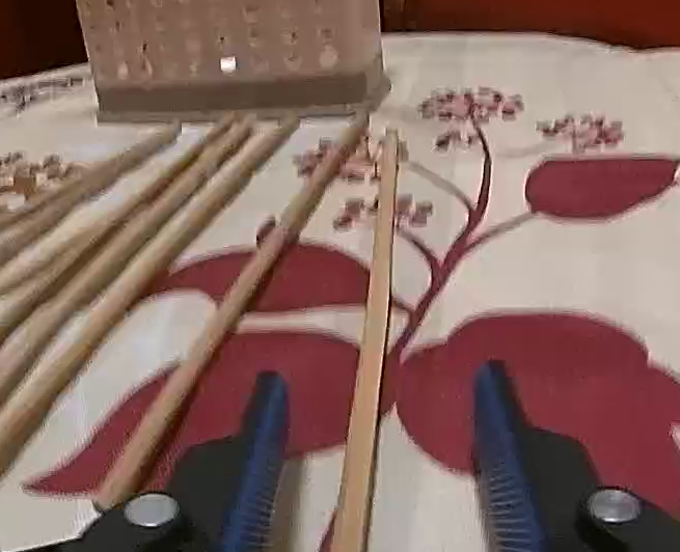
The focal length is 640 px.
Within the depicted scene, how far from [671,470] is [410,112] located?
0.25m

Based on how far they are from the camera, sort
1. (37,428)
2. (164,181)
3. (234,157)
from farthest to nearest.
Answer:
(234,157)
(164,181)
(37,428)

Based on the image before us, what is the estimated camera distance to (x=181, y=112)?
354 mm

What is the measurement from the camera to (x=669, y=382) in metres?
0.14

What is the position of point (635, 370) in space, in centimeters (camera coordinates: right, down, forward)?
(7.4, 2.5, 14.6)

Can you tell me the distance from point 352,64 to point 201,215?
0.433ft

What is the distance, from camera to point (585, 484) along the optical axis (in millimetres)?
85

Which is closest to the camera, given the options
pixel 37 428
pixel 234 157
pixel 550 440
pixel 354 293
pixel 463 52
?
pixel 550 440

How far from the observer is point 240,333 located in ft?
0.59

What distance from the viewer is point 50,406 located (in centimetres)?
15.9

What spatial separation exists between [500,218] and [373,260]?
0.171ft

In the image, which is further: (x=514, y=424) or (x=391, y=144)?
(x=391, y=144)

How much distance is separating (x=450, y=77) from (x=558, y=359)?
0.26 meters

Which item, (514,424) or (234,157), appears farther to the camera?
(234,157)

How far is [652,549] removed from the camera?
67mm

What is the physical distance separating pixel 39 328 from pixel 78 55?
0.91 m

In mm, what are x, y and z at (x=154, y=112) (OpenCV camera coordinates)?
(-112, -96, 362)

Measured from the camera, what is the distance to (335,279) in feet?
0.66

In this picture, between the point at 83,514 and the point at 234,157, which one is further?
the point at 234,157

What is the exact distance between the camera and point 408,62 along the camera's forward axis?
412 mm

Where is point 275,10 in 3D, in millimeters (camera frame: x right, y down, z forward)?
(-34, -135, 306)

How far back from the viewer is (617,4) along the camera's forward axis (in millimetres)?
539

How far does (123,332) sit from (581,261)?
0.14m
